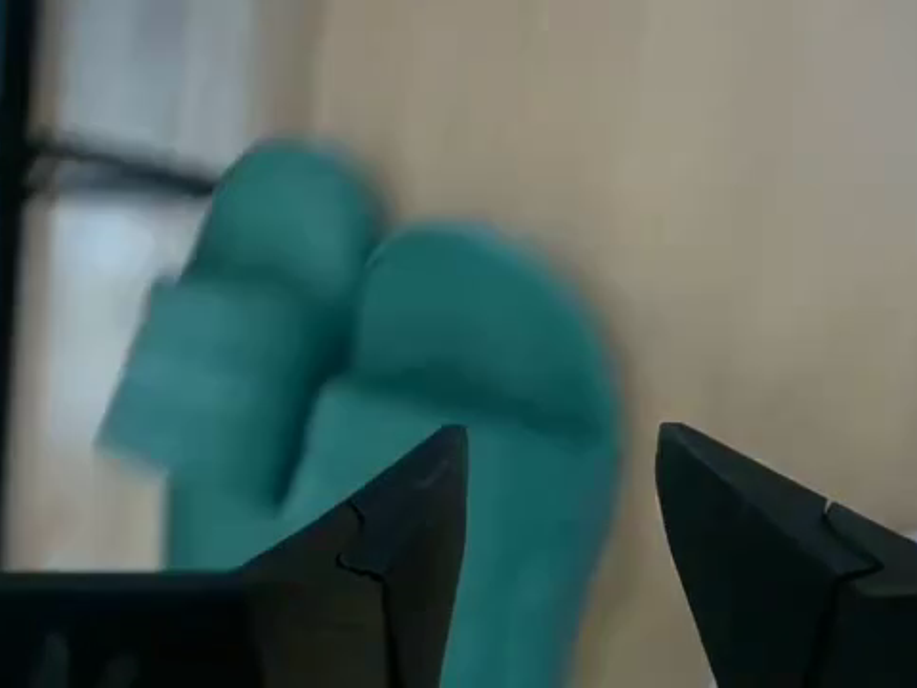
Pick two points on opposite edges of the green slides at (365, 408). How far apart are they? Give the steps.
True size ≈ 17.2 cm
Edge pixels: (147, 312), (611, 516)
Size in pixels = √((611 - 147)² + (516 - 312)²) = 507 px
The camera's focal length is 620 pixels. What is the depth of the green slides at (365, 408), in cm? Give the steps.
Depth = focal length · true size / size in pixels = 620 · 17.2 / 507 = 21.0 cm
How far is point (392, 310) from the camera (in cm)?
21.2
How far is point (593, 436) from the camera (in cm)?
18.7
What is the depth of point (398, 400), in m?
0.193
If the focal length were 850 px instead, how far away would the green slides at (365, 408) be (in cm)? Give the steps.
Depth = focal length · true size / size in pixels = 850 · 17.2 / 507 = 28.8 cm
